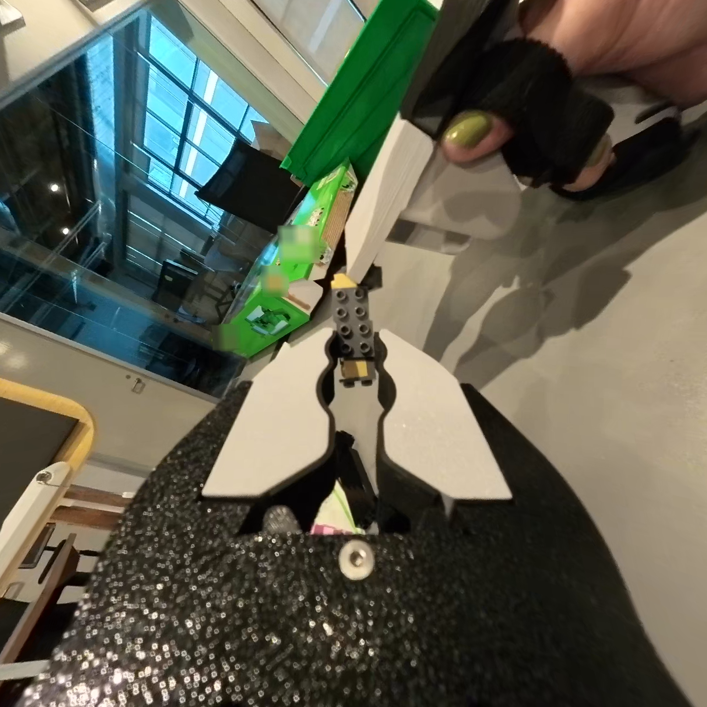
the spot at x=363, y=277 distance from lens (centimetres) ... 12.5
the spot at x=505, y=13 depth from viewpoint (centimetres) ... 8.9
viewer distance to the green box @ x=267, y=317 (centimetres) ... 42.6
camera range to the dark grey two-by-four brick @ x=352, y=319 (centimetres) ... 13.2
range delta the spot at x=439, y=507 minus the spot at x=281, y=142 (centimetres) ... -359.4
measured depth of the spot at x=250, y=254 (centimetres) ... 370.0
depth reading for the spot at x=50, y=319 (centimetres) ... 307.7
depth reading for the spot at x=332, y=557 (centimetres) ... 5.0
